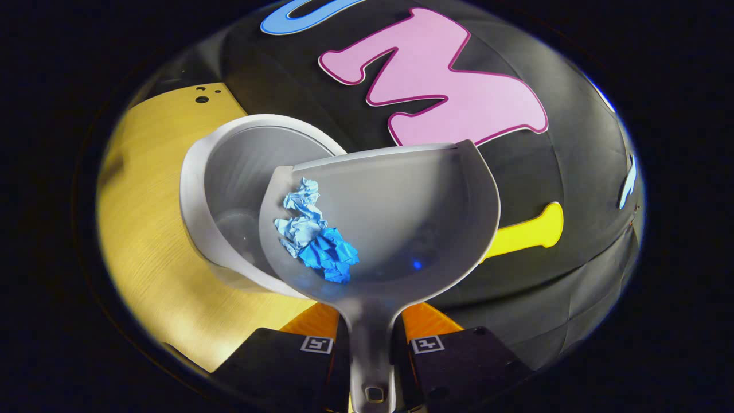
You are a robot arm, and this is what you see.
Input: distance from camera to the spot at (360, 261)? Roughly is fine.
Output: roughly 0.15 metres
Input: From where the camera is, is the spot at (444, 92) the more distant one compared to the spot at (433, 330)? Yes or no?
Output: yes
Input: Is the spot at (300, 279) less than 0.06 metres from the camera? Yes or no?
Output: no
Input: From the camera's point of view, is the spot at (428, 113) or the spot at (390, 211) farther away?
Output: the spot at (428, 113)
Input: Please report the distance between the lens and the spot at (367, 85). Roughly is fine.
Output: roughly 0.24 metres
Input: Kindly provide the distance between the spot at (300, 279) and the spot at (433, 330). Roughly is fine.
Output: roughly 0.10 metres
